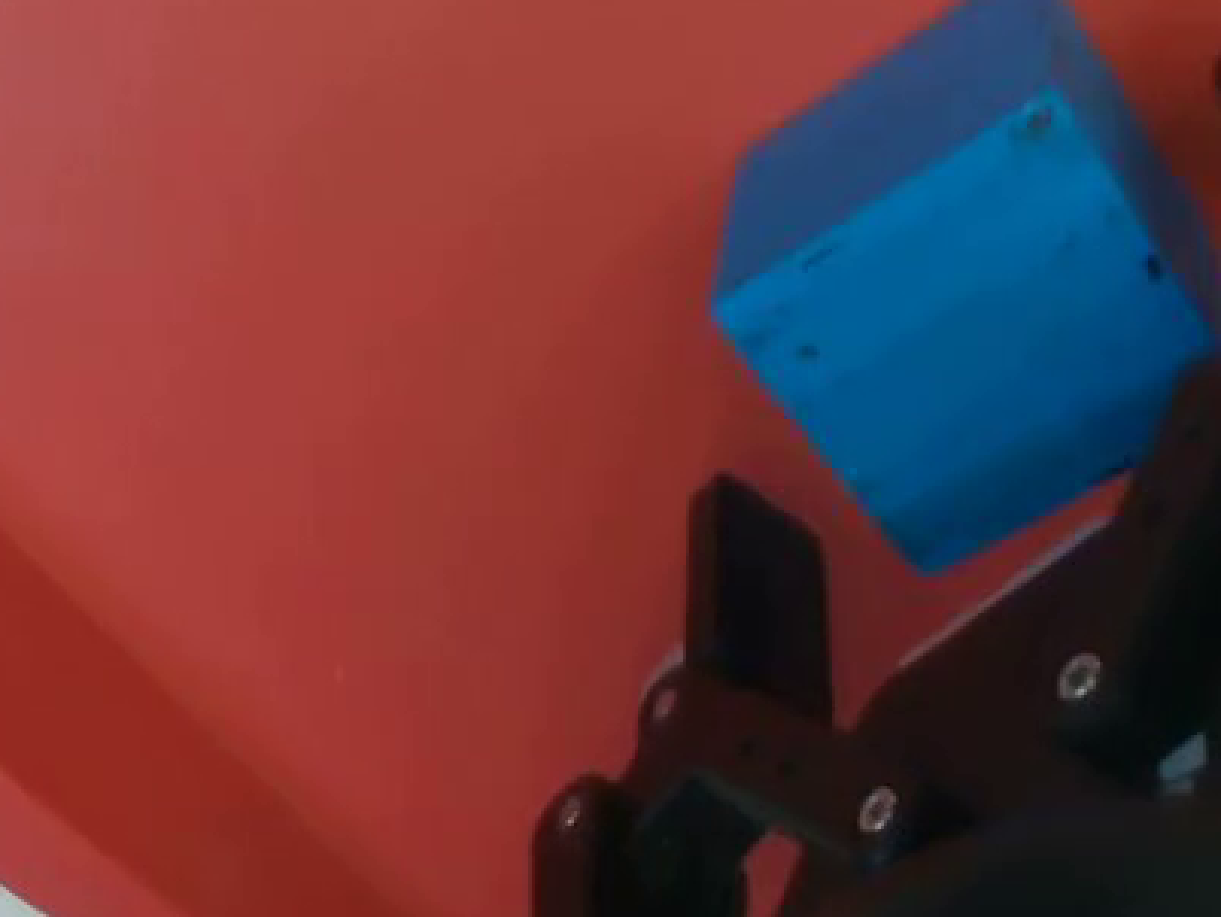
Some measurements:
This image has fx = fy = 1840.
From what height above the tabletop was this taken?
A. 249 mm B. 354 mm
A
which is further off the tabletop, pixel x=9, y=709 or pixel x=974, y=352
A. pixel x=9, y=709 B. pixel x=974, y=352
B
